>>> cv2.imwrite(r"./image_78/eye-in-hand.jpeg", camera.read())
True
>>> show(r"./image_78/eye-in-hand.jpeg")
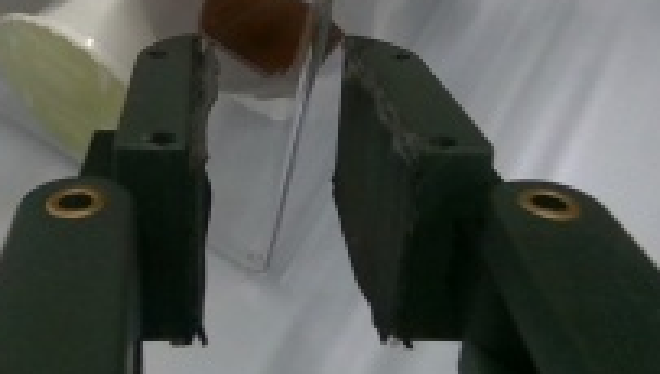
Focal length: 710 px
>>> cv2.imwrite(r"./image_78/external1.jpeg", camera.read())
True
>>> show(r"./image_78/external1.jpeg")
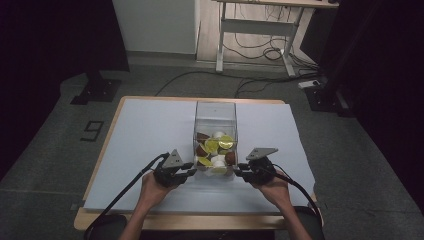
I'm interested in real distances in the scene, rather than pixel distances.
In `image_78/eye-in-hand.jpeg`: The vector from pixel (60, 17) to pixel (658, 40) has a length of 0.188 meters.
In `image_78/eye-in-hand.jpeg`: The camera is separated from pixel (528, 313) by 0.067 meters.
